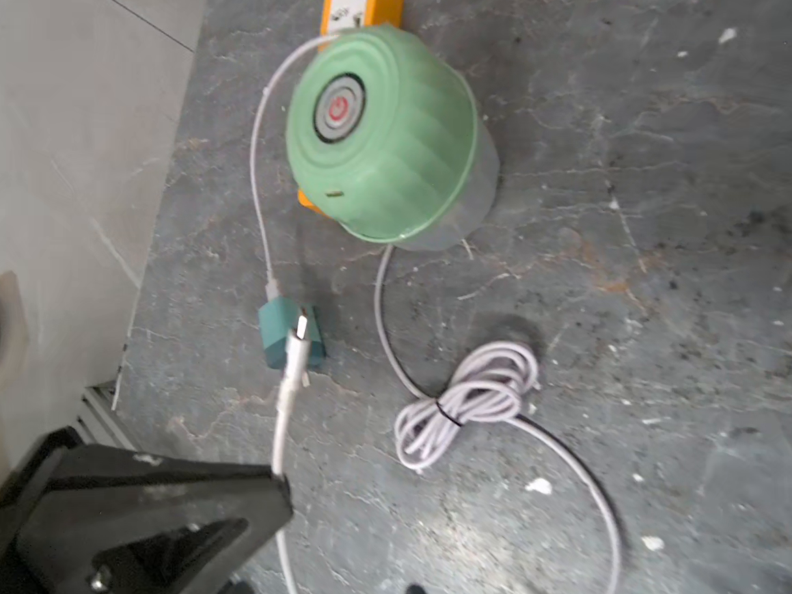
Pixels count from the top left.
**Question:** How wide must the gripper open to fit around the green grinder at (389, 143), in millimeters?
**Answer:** 84 mm.

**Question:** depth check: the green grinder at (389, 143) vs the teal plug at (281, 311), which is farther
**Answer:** The teal plug.

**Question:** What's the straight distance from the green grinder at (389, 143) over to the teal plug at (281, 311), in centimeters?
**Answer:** 16.6 cm.

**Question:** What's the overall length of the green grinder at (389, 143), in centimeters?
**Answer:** 11.9 cm.

